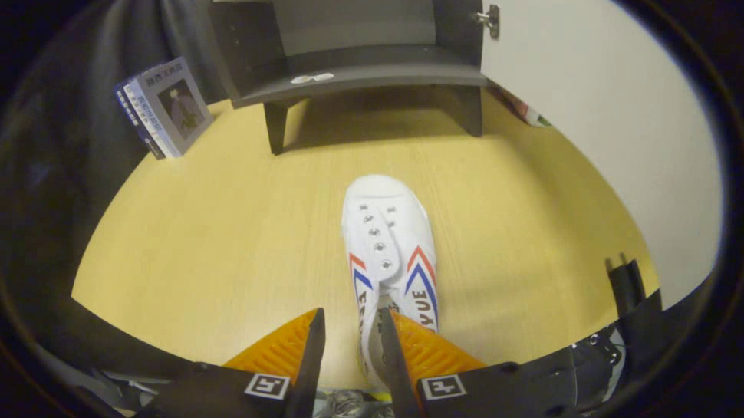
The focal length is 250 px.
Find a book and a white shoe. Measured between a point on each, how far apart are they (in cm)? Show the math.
Book: at (166, 105), depth ≈ 35.3 cm
White shoe: at (388, 238), depth ≈ 21.7 cm
Gap across the image ≈ 51.8 cm
Depth gap = 35.3 - 21.7 = 13.6 cm
Total distance = sqrt(gap across the image^2 + depth gap^2) = sqrt(51.8^2 + 13.6^2) = 53.6 cm
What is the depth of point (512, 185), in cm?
29.7
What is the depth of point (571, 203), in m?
0.270
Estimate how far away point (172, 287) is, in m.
0.257
